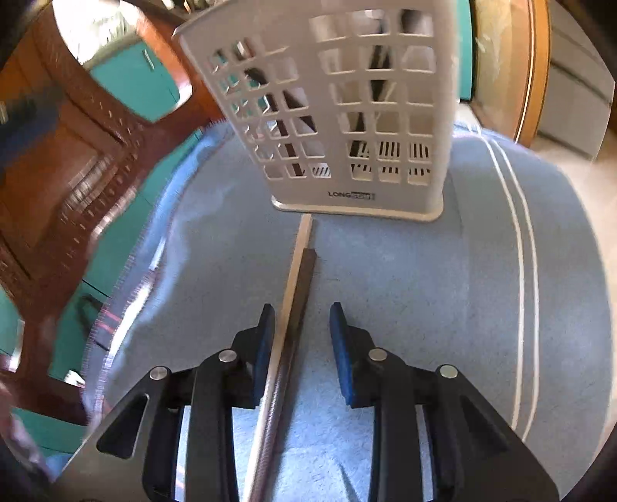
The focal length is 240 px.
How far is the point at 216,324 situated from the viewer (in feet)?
0.452

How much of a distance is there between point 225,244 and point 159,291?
7.1 centimetres

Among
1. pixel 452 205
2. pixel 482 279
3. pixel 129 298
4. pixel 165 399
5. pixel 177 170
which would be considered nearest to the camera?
pixel 165 399

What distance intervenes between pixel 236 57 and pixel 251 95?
0.087 feet

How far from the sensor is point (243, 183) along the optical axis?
20.5 centimetres

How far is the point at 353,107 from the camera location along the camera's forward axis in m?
0.103

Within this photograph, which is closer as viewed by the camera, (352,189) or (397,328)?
(397,328)

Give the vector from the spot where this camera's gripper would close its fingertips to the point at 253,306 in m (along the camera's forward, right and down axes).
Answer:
(0.009, -0.032, -0.003)

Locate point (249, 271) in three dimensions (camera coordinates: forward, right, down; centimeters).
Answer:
(15.2, -3.7, 1.4)

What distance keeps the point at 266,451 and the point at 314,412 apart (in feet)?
0.113

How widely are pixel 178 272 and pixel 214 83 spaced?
0.140 meters

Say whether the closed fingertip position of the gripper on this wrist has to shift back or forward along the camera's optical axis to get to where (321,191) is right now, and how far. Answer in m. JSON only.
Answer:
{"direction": "forward", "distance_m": 0.029}

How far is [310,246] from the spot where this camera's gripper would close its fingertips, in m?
0.045

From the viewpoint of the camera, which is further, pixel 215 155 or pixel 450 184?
pixel 215 155

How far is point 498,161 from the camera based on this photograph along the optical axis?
141mm

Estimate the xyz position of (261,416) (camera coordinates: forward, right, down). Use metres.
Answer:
(0.099, -0.023, 0.086)

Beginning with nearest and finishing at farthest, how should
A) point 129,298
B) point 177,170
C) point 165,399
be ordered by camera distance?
point 165,399
point 129,298
point 177,170

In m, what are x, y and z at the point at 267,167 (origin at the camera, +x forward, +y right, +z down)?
(0.155, -0.026, -0.057)

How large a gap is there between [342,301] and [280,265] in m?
0.046

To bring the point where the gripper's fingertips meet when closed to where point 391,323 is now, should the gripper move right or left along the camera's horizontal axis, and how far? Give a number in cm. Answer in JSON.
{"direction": "right", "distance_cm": 4.3}

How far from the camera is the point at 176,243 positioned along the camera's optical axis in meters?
0.190

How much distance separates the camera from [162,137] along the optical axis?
17.0 cm

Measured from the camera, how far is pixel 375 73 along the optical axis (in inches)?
3.26

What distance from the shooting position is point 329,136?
122mm

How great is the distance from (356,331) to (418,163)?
98 millimetres

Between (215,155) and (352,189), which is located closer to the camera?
(352,189)

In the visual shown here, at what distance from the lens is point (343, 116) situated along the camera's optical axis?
11.1 cm
